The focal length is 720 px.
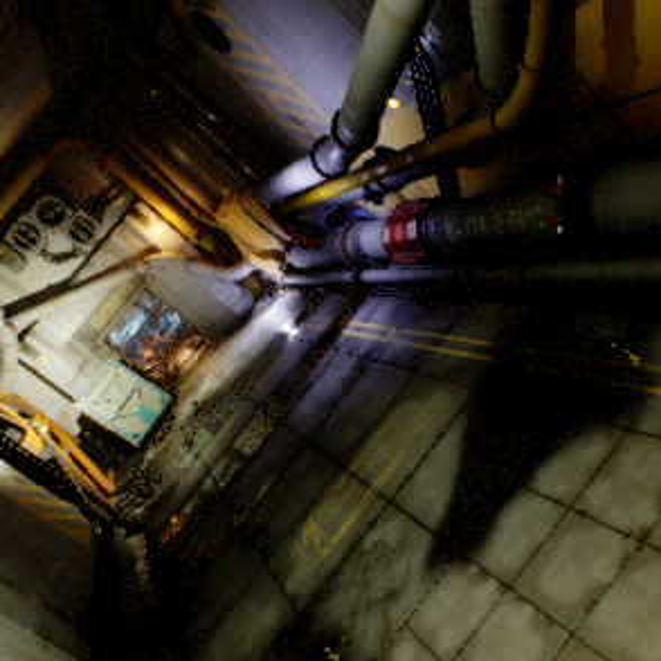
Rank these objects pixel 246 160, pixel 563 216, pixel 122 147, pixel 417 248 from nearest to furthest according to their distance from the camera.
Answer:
pixel 563 216 < pixel 417 248 < pixel 246 160 < pixel 122 147

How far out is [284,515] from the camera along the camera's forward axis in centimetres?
908

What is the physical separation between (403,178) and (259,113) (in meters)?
5.17

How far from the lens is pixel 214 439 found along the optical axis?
14.0m

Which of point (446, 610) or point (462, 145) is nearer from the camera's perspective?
point (446, 610)

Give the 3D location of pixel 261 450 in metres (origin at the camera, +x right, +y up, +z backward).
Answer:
(-1.12, -1.97, -11.42)

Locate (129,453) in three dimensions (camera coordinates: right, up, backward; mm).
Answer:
(-5532, -3411, -19282)

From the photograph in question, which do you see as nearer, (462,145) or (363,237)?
(462,145)

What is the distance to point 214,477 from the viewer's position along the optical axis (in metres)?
12.3

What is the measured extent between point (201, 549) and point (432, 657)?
19.4 feet

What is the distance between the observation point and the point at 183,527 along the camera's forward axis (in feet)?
38.8

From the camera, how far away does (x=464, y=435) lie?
7174 mm

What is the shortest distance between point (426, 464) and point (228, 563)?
11.8ft

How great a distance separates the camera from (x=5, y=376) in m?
17.8

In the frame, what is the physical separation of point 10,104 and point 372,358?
33.1ft

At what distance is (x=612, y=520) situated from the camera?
16.3ft

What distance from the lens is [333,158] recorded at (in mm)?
10242

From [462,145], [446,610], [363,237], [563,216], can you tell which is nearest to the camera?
[446,610]

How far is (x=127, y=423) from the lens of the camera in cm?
1848

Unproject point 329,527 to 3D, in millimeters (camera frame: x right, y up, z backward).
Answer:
(-21, -2247, -7961)

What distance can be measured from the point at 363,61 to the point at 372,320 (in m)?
4.80

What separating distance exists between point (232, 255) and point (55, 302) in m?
4.73
